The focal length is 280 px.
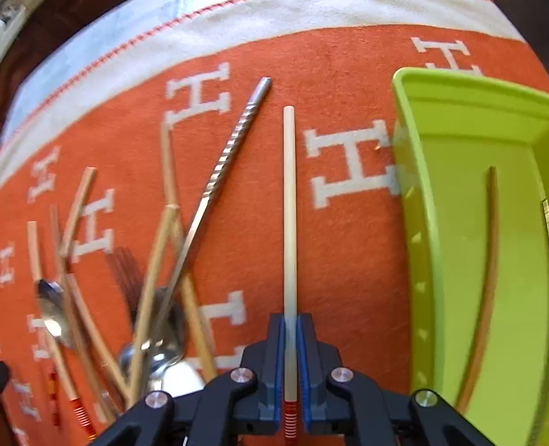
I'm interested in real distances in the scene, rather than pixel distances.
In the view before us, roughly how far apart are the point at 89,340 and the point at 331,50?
0.253m

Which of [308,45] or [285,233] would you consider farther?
[308,45]

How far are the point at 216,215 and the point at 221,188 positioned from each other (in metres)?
0.015

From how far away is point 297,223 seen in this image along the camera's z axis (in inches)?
5.30

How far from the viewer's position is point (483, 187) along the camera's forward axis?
11.7 cm

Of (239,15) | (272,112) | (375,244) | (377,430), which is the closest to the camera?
(377,430)

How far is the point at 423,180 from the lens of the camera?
3.20 inches

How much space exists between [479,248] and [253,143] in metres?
0.133

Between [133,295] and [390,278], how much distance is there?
0.143 metres

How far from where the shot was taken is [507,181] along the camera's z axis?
0.114 meters

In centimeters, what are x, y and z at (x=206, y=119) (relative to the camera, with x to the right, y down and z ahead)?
(-4.2, -6.4, 15.7)

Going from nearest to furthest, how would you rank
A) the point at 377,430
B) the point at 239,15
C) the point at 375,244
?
the point at 377,430 → the point at 375,244 → the point at 239,15

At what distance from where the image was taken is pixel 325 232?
13.1cm

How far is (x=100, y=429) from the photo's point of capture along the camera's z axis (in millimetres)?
134

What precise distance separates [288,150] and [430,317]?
104 millimetres

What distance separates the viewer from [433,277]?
0.249 ft

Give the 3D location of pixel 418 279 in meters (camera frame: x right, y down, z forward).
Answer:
(0.061, 0.023, 0.103)

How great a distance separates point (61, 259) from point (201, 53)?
0.602 ft

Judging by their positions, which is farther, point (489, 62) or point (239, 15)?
point (239, 15)

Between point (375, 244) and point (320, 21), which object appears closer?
point (375, 244)

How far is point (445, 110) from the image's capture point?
106 mm

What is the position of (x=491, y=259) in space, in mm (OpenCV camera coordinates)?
(110, 16, 107)

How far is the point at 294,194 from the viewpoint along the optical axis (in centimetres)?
13.6
